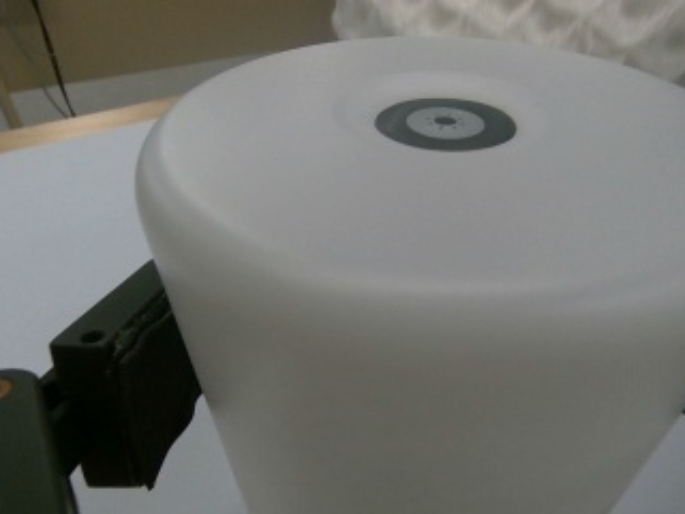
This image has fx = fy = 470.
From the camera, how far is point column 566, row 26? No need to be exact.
11 centimetres

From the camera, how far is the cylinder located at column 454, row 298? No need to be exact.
4 centimetres

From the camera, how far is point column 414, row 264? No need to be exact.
4 centimetres

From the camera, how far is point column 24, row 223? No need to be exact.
28 centimetres

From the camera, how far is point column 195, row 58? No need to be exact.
155 centimetres

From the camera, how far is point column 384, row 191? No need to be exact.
5 centimetres

